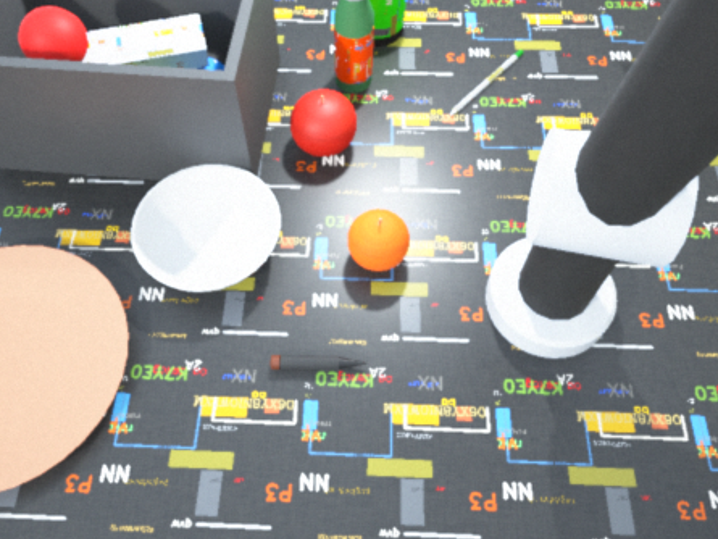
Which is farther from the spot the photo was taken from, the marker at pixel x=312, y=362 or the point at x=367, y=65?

point at x=367, y=65

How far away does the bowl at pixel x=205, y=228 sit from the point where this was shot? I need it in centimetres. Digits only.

74.0

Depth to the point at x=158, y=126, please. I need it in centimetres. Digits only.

68.9

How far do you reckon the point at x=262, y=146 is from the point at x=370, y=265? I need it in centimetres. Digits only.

21.3

